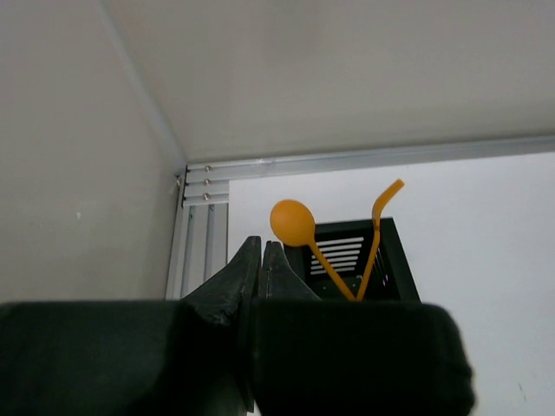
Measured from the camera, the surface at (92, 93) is 33.7 cm away.
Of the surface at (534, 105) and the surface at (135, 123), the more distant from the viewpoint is the surface at (534, 105).
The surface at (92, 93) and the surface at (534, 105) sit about 61.8 cm from each other.
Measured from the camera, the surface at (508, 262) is 43.0 cm away.
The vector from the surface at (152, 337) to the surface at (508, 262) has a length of 50.2 cm.
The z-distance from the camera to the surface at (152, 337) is 3.8 cm.
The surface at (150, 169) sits 46.9 cm from the camera.
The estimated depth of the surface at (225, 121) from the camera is 52.6 cm.
